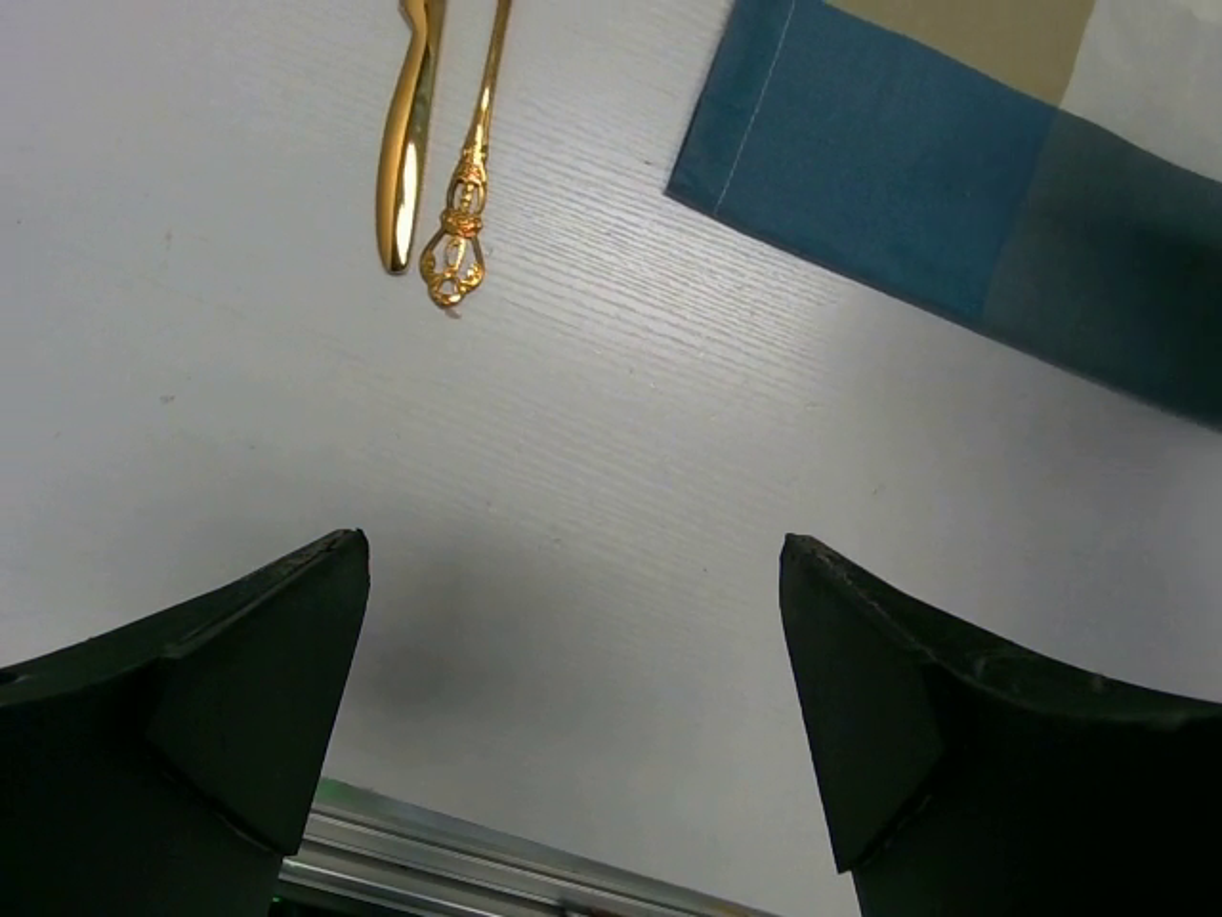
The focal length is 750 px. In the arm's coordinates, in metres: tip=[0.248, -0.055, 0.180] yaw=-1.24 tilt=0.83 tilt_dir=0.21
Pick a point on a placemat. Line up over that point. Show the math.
Placemat: pixel (1003, 163)
Going straight down, the gripper lands at: (533, 479)
Gap right in the picture ≈ 0.199 m
Gap up in the picture ≈ 0.136 m
Picture right, in the arm's axes = (cos(yaw), sin(yaw)) = (cos(-1.24), sin(-1.24)) = (0.325, -0.946)
Picture up, in the arm's axes = (-sin(yaw), cos(yaw)) = (0.946, 0.325)
Move = gap right × picture right + gap up × picture up = 0.199 × (0.325, -0.946) + 0.136 × (0.946, 0.325) = (0.193, -0.144) m
Target = tip + move = (0.248, -0.055) + (0.193, -0.144) = (0.441, -0.199) m
Distance to move = √(0.193² + (-0.144)²) = 0.241 m
Lined up to begin with (within 0.02 m)? 0.241 ≥ 0.02, so no
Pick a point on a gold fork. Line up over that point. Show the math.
Gold fork: pixel (451, 277)
Going straight down, the gripper lands at: (533, 479)
Gap right in the picture ≈ -0.034 m
Gap up in the picture ≈ 0.083 m
Picture right, in the arm's axes = (cos(yaw), sin(yaw)) = (cos(-1.24), sin(-1.24)) = (0.325, -0.946)
Picture up, in the arm's axes = (-sin(yaw), cos(yaw)) = (0.946, 0.325)
Move = gap right × picture right + gap up × picture up = -0.034 × (0.325, -0.946) + 0.083 × (0.946, 0.325) = (0.067, 0.059) m
Target = tip + move = (0.248, -0.055) + (0.067, 0.059) = (0.315, 0.004) m
Distance to move = √(0.067² + 0.059²) = 0.089 m
Lined up to begin with (within 0.02 m)? 0.089 ≥ 0.02, so no
